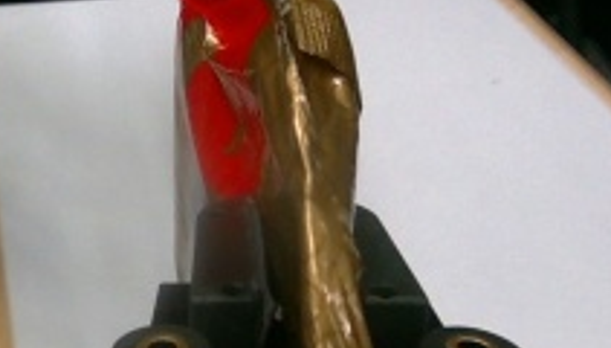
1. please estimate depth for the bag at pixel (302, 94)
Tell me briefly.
9.2cm.
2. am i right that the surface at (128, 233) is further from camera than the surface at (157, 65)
No
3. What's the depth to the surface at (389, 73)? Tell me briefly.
Roughly 55.0cm.
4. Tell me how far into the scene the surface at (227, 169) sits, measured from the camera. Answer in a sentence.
I'd estimate 10.2cm.
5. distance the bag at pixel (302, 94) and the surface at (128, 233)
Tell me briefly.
Straight line: 31.9cm.
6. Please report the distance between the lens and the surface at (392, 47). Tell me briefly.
Approximately 57.8cm.
